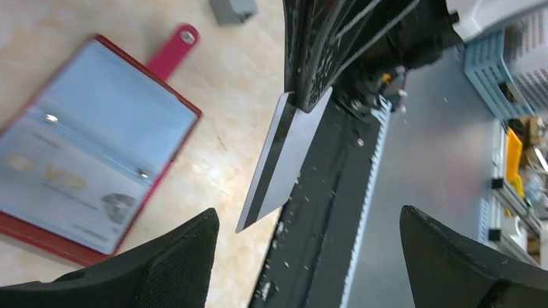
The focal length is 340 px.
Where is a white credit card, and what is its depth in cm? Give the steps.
Location: (46, 183)
Edges: (40, 227), (76, 144)
Span in pixels = √((76 − 40)² + (227 − 144)²) = 90 px
True span ≈ 6.1 cm
Depth = focal length × true span ÷ span in pixels = 340 × 6.1 ÷ 90 = 23.0 cm
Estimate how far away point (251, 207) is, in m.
0.182
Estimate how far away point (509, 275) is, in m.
0.074
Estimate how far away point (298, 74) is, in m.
0.150
